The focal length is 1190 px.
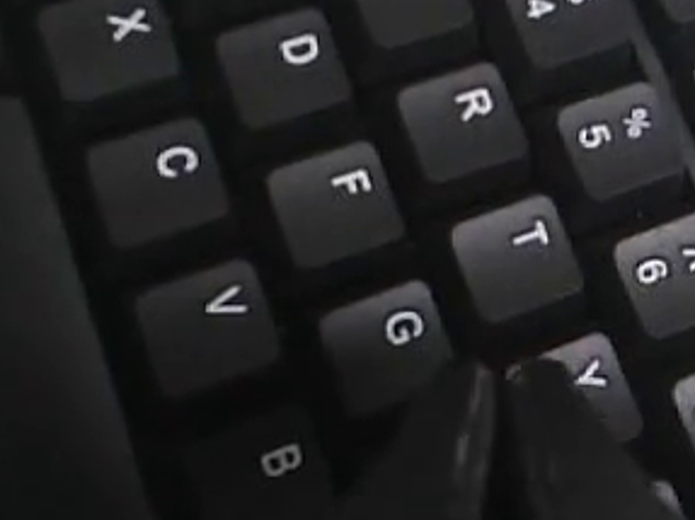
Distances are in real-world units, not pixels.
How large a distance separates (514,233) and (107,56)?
0.06m

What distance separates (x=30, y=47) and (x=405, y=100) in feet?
0.15

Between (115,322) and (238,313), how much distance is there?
14 mm

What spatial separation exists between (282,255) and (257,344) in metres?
0.01

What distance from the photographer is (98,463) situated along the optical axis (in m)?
0.14

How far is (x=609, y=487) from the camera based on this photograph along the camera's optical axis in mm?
88

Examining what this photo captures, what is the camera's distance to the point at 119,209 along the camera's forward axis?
0.15 metres

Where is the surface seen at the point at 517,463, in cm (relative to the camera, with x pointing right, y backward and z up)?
(1.3, -9.5, -1.6)

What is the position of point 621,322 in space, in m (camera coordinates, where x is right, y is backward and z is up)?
(0.034, -0.148, -0.008)

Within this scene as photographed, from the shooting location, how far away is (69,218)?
14.8cm

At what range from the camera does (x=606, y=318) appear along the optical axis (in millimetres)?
149

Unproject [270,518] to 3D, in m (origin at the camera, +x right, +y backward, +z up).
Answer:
(-0.008, -0.140, -0.029)

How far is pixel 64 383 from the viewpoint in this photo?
0.465ft

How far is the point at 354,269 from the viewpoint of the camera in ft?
0.48

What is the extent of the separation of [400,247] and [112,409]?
1.50 inches

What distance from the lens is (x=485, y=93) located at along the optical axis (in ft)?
0.50

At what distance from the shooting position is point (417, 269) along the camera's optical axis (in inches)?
5.86
